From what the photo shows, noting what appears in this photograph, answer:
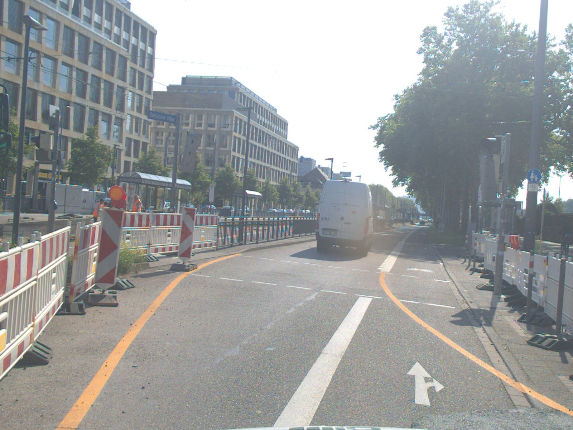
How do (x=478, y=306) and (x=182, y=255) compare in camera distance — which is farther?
(x=182, y=255)

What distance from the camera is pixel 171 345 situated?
6.16m

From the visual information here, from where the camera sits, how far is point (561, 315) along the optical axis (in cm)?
787

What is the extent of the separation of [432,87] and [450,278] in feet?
109

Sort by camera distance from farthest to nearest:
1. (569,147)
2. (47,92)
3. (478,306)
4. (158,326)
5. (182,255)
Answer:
(47,92) → (569,147) → (182,255) → (478,306) → (158,326)

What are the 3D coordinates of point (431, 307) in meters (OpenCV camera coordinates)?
(2.53, 1.54, 10.02)

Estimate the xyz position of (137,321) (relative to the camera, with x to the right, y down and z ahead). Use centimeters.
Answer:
(-181, 124, 712)

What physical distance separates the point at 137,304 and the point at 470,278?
34.8 ft

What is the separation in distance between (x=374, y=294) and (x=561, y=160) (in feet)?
133

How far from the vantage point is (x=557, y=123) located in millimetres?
43050

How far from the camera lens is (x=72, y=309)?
25.4 feet

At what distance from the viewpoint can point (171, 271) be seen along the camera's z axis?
38.9 feet

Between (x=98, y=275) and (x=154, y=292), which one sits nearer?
(x=98, y=275)

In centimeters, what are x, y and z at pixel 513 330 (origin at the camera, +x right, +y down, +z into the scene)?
(330, 160, 830)

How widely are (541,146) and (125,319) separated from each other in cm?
3949

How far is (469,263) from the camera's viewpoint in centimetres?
2111

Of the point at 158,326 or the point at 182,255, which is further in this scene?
the point at 182,255

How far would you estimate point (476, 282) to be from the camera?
15.0 metres

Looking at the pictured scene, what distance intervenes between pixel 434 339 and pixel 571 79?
38.8 m

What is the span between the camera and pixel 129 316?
762 cm

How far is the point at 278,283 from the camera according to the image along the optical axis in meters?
11.3

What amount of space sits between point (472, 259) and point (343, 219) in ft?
19.0

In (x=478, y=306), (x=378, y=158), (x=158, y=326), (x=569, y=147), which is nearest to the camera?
(x=158, y=326)
